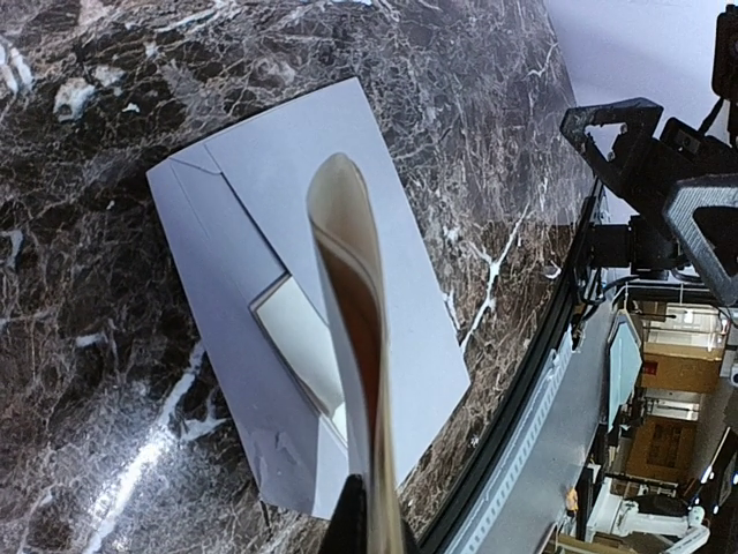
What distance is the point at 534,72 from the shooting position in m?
0.378

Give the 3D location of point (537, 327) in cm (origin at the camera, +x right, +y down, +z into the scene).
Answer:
(18.6, 5.0, 38.1)

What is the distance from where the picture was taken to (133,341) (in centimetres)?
12.1

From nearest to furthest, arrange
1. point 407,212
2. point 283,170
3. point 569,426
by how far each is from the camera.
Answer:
point 283,170
point 407,212
point 569,426

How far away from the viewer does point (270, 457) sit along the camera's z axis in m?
0.161

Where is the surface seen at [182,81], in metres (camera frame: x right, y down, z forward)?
(-0.067, -0.075, 0.127)

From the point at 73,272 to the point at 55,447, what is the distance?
0.061 m

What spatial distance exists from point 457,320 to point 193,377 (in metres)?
0.180

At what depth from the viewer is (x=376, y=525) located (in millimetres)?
67

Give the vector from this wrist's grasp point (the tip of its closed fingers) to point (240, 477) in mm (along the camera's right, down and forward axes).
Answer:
(-54, 32, 59)

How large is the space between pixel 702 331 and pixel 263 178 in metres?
5.221

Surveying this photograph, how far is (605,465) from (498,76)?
3.032 feet

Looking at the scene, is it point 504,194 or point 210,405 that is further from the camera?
point 504,194

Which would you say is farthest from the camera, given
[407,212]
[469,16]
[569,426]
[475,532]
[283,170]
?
[569,426]

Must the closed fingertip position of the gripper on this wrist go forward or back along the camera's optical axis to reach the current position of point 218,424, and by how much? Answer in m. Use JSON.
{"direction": "forward", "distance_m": 0.052}

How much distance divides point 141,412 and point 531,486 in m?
0.465

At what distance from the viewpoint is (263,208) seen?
0.507 feet

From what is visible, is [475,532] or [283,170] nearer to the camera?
[283,170]

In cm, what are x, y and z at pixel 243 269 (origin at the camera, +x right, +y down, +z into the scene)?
(-4.5, -0.4, 15.0)

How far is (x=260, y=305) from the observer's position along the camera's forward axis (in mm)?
154

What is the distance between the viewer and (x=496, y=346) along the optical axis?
1.016ft

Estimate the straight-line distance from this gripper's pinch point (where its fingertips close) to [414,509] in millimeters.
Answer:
188

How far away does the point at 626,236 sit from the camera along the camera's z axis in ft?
1.497

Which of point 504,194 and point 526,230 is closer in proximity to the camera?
point 504,194

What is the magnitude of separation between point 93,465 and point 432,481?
0.734 feet

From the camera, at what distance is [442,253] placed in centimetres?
24.7

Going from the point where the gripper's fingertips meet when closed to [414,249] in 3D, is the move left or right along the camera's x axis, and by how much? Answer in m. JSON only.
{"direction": "right", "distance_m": 0.029}
